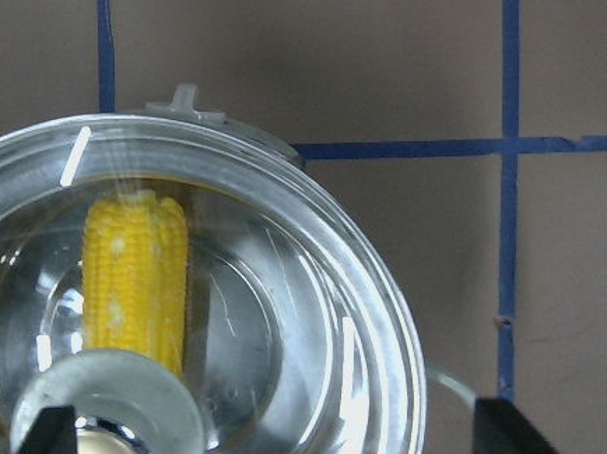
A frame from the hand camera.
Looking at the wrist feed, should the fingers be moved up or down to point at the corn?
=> Move up in the image.
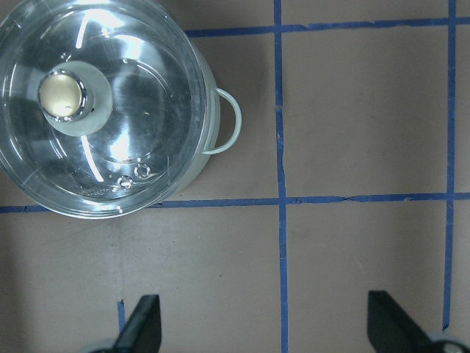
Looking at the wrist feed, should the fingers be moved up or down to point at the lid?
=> Move up in the image.
